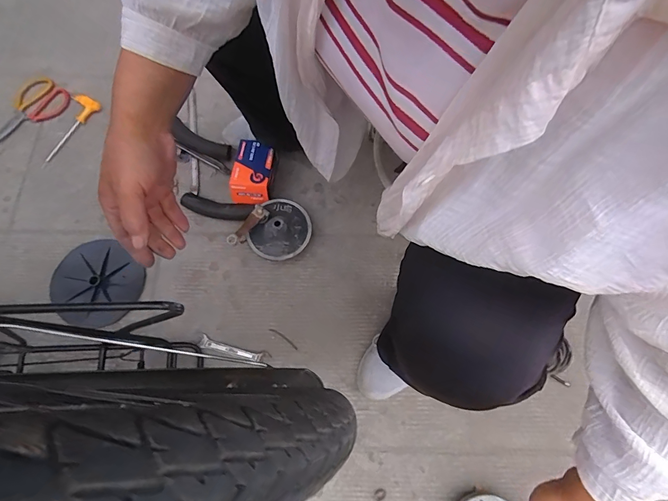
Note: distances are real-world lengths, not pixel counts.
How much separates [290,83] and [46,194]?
700 millimetres

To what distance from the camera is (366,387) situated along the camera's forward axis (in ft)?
2.128

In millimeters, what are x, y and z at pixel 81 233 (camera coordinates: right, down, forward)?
(-515, -35, 755)

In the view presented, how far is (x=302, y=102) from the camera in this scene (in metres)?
0.414

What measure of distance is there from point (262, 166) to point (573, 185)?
0.648 meters

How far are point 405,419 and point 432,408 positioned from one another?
5.3cm

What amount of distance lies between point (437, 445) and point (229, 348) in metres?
0.413

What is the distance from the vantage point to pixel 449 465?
0.656 metres

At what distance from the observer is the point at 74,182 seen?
0.801 metres

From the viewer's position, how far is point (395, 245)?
763 mm

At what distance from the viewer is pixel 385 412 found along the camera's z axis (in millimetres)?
681

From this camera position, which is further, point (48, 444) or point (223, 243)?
point (223, 243)

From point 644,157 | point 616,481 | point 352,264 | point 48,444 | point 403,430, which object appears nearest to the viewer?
point 48,444

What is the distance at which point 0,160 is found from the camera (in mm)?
803

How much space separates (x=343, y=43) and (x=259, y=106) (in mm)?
552

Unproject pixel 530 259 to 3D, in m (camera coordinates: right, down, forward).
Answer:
(0.113, 0.005, 0.220)

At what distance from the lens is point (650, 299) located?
22.7 centimetres

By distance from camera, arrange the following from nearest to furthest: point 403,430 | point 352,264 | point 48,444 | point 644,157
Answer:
point 48,444 < point 644,157 < point 403,430 < point 352,264

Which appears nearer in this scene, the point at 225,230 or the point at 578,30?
the point at 578,30

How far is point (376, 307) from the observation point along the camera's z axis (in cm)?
72.7

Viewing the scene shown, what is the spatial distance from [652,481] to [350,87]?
0.396 m

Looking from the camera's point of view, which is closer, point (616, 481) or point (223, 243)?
point (616, 481)

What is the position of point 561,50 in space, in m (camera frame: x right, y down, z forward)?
(0.085, -0.075, 0.144)
